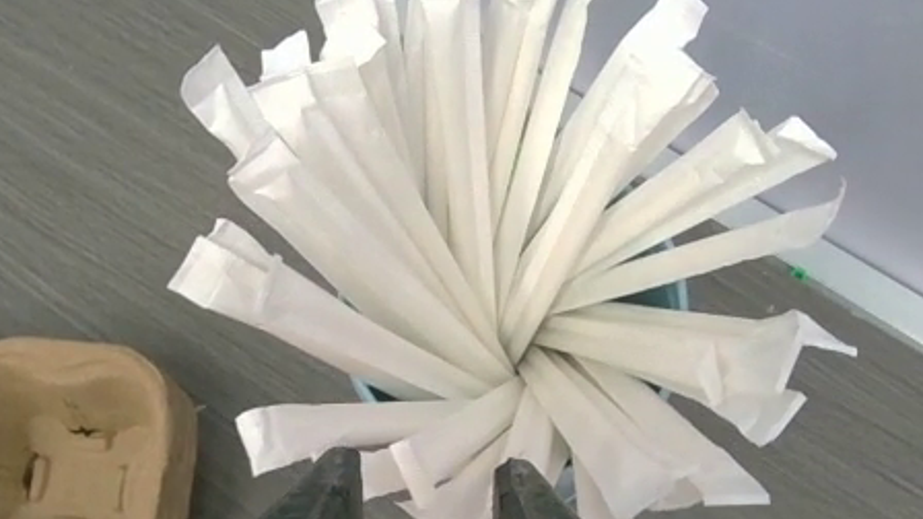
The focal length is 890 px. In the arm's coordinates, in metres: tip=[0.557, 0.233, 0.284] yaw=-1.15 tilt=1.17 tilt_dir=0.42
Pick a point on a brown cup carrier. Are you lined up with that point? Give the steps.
Brown cup carrier: at (13, 482)
Where the gripper would land if it went straight down: (431, 511)
Offset right in the picture ≈ -0.183 m
Offset up in the picture ≈ 0.040 m
Picture right, in the arm's axes = (cos(yaw), sin(yaw)) = (cos(-1.15), sin(-1.15)) = (0.408, -0.913)
Picture up, in the arm's axes = (-sin(yaw), cos(yaw)) = (0.913, 0.408)
Move = offset right × picture right + offset up × picture up = -0.183 × (0.408, -0.913) + 0.040 × (0.913, 0.408) = (-0.038, 0.183) m
Target = tip + move = (0.557, 0.233) + (-0.038, 0.183) = (0.519, 0.416) m
Distance to move = √((-0.038)² + 0.183²) = 0.187 m
Lined up (within 0.02 m)? 0.187 ≥ 0.02, so no
